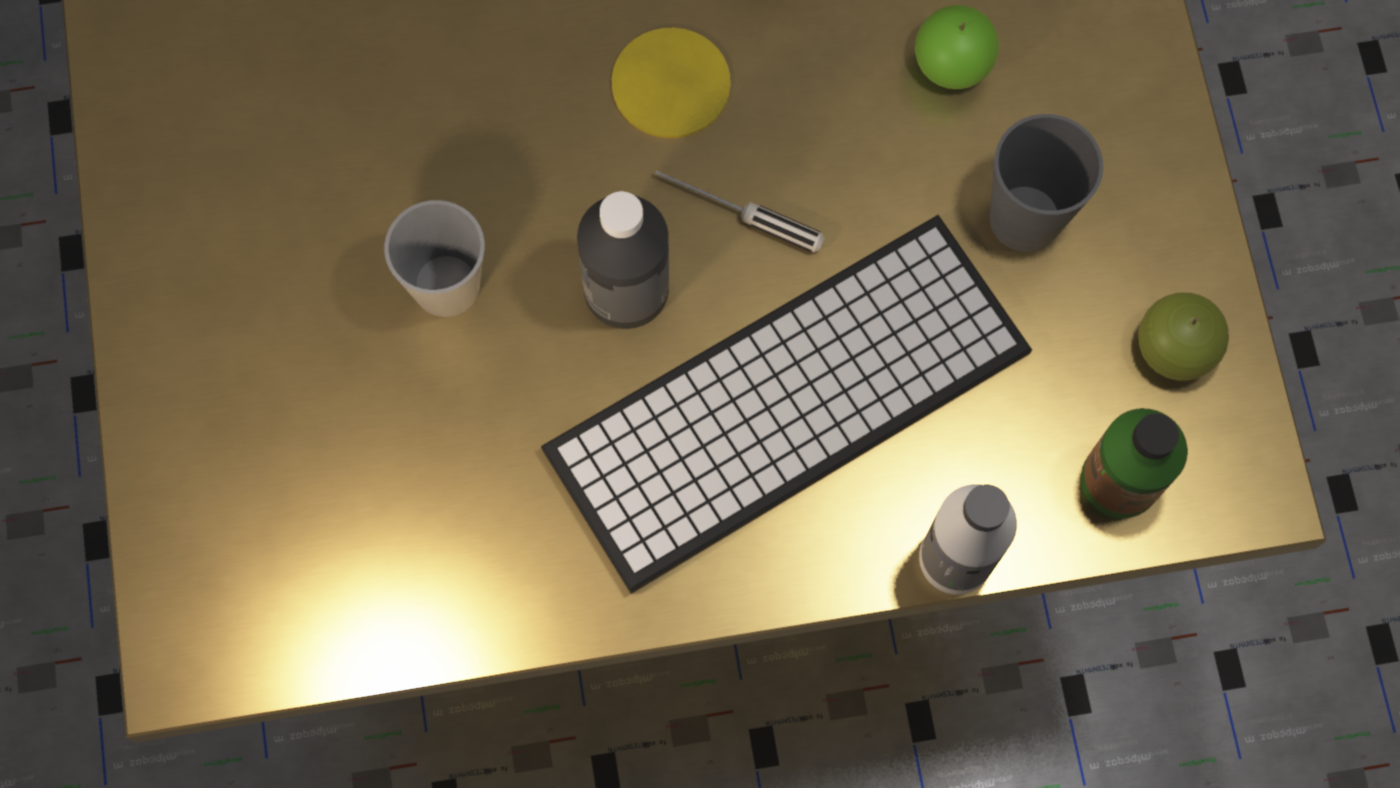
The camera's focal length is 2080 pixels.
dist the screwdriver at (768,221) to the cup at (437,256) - 0.8 ft
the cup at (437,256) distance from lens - 5.3 ft
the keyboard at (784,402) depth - 5.1 ft
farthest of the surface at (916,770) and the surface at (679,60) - the surface at (916,770)
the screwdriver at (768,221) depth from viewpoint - 5.3 ft
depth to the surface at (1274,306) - 7.7 ft
